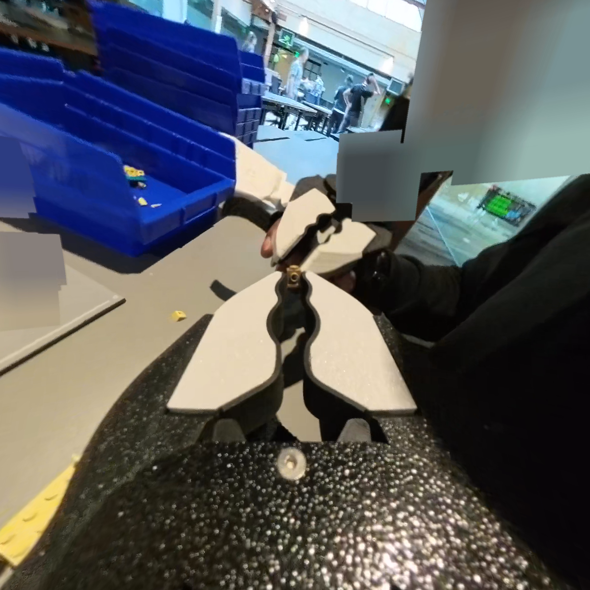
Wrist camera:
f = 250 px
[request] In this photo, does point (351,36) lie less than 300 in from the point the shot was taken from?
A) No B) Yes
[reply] B
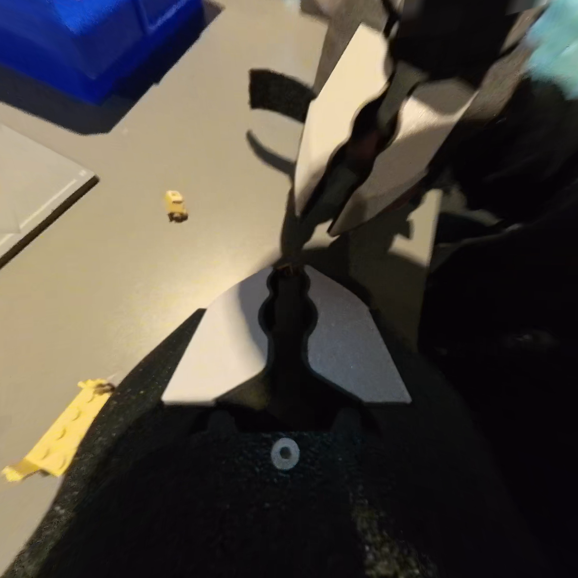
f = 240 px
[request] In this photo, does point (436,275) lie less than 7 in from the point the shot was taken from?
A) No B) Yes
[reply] A
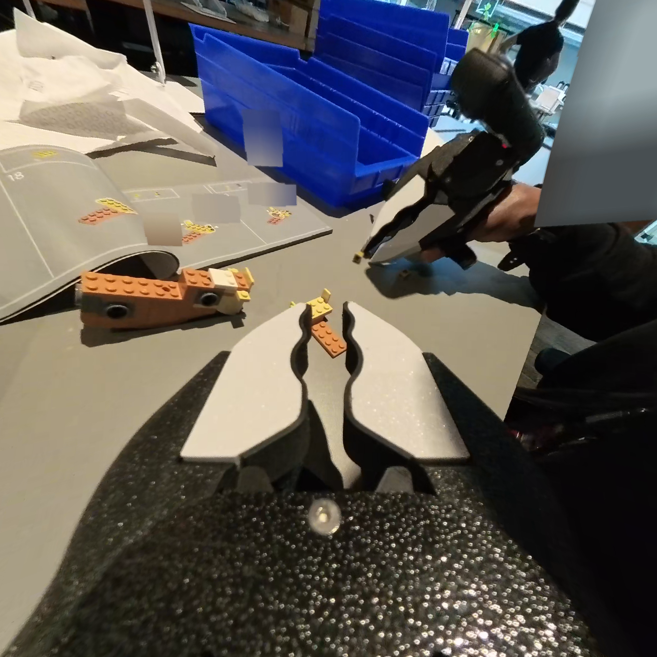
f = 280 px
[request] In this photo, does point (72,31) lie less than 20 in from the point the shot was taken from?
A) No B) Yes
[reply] A
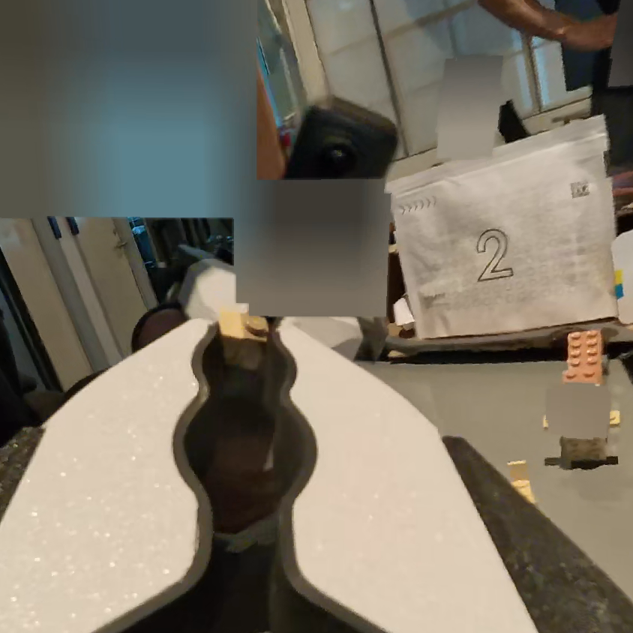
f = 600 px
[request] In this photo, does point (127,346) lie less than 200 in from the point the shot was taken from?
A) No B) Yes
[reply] B
